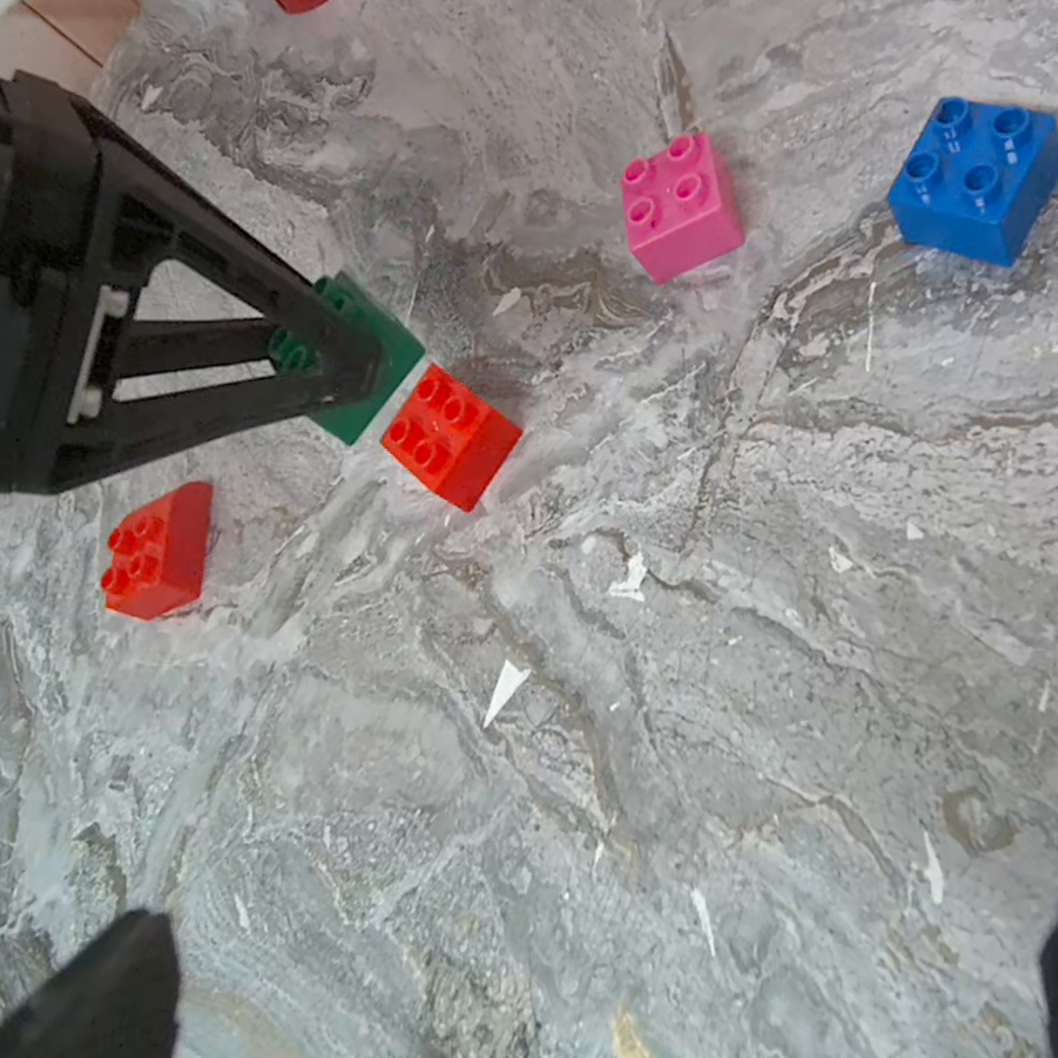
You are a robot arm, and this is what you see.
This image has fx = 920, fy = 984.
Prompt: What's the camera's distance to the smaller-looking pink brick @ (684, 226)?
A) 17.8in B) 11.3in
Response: B

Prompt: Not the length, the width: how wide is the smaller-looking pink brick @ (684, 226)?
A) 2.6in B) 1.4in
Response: B

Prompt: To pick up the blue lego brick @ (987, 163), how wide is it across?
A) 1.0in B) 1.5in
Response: B

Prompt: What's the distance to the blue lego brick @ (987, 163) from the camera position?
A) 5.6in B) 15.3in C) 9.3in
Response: C

